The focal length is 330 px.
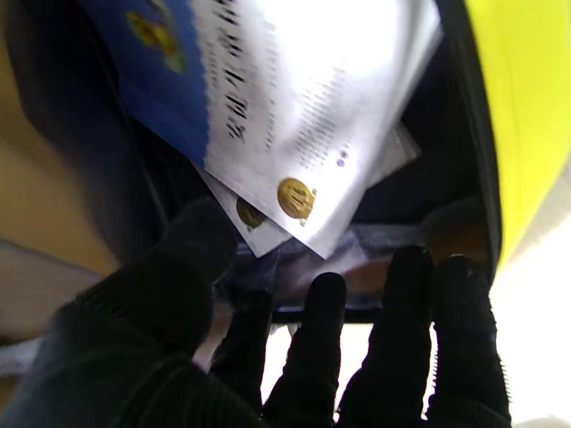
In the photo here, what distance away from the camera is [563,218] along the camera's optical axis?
12.5 centimetres

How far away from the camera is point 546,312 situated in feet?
0.460

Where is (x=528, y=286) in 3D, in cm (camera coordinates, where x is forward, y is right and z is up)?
(14.3, 11.2, -3.4)

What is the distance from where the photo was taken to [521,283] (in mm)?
144

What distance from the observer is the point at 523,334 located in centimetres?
15.1

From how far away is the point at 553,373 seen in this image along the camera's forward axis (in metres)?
0.146

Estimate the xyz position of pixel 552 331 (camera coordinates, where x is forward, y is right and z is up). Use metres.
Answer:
(0.141, 0.123, -0.054)

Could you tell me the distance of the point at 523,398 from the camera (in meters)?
0.160

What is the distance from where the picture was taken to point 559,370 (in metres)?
0.144

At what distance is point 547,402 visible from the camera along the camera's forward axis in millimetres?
152

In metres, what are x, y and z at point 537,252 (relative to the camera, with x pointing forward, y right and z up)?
(0.135, 0.110, -0.017)

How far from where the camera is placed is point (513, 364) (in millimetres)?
159
